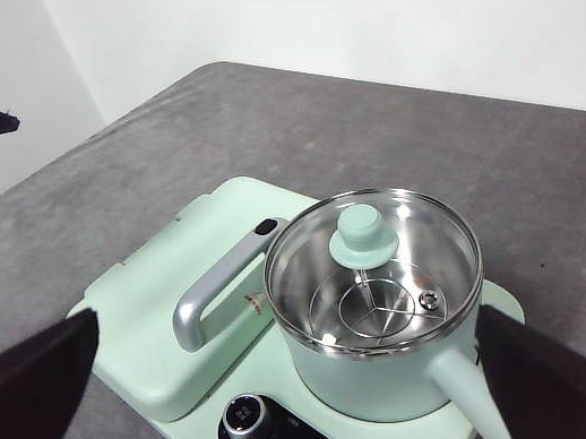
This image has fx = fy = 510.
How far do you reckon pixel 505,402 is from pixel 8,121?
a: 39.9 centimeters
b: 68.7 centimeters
a
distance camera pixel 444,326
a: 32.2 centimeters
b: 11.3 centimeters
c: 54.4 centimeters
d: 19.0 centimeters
a
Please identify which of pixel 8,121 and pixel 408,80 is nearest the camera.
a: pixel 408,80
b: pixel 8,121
b
